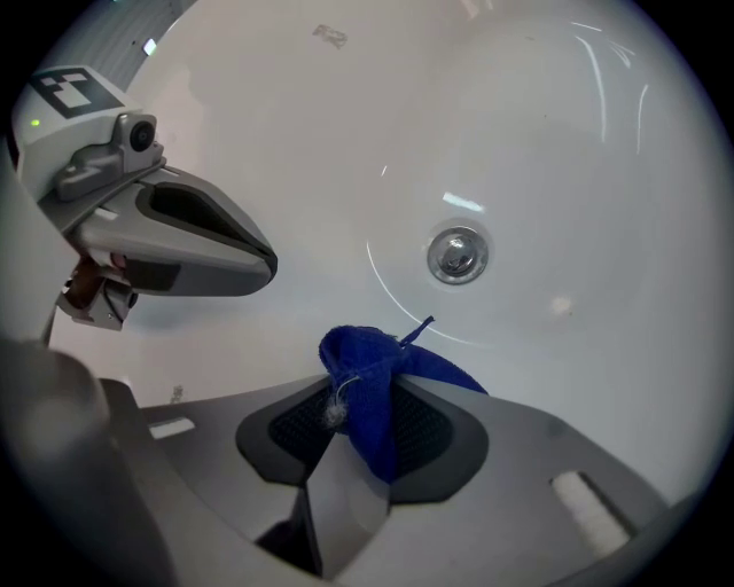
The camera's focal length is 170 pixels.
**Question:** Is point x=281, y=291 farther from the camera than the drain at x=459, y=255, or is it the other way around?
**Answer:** point x=281, y=291

